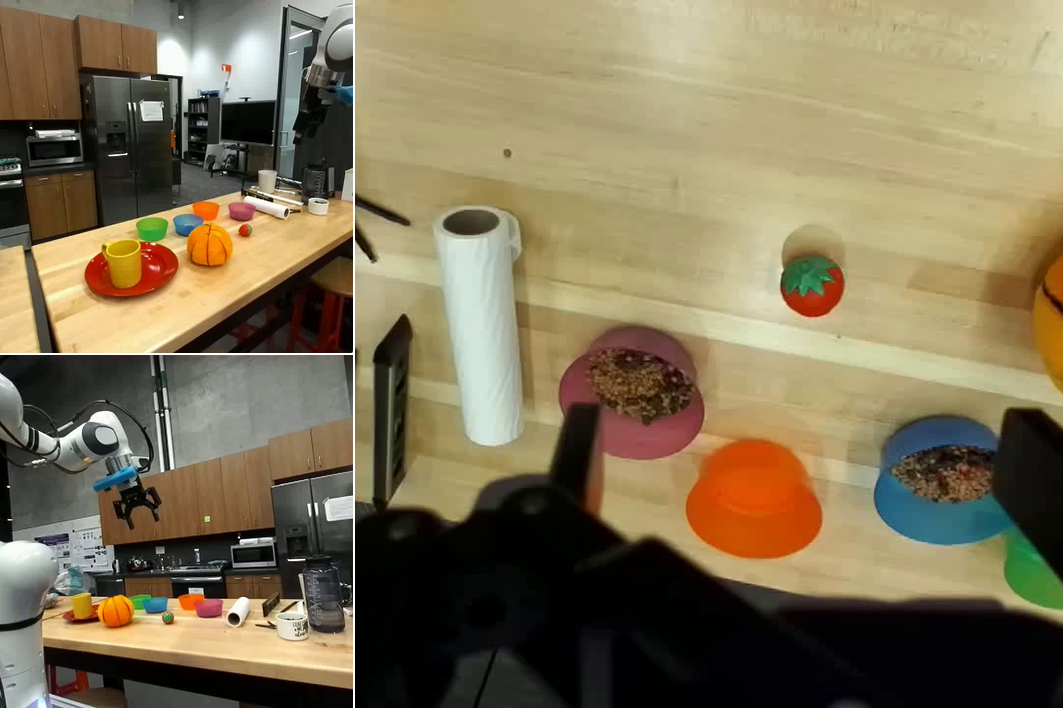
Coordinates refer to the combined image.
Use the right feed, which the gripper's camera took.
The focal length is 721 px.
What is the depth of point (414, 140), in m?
0.520
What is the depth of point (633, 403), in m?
0.620
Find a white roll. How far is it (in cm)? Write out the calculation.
Position in the image: (482, 325)
Edge pixels: (448, 331), (518, 320)
Size in pixels = √((518 − 448)² + (331 − 320)²) = 71 px
Physical size ≈ 5.3 cm
Depth = focal length × physical size ÷ size in pixels = 721 × 5.3 ÷ 71 = 53.8 cm
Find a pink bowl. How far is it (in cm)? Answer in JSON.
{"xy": [632, 399], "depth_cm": 61.5}
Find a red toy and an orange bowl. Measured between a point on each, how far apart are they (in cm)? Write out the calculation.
Red toy: pixel (815, 296), depth ≈ 49.7 cm
Orange bowl: pixel (754, 501), depth ≈ 68.2 cm
Gap in the image plane ≈ 18.0 cm
Depth gap = 68.2 − 49.7 = 18.5 cm
Straight-line distance = √(gap in the image plane² + depth gap²) = √(18.0² + 18.5²) = 25.8 cm
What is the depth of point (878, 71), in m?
0.444
